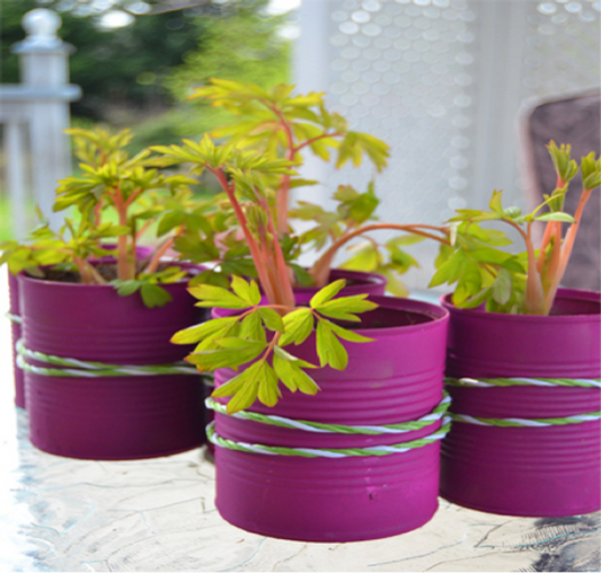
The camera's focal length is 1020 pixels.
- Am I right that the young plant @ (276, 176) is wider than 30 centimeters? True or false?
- False.
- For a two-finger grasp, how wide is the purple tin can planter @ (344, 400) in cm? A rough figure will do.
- 10 centimeters.
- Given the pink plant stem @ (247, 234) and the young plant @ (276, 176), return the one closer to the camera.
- The pink plant stem.
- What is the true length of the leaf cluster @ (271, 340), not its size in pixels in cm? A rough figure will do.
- 7 centimeters.
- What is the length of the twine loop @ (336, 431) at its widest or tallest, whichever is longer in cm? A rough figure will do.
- 9 centimeters.
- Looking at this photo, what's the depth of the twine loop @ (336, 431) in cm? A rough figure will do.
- 38 centimeters.
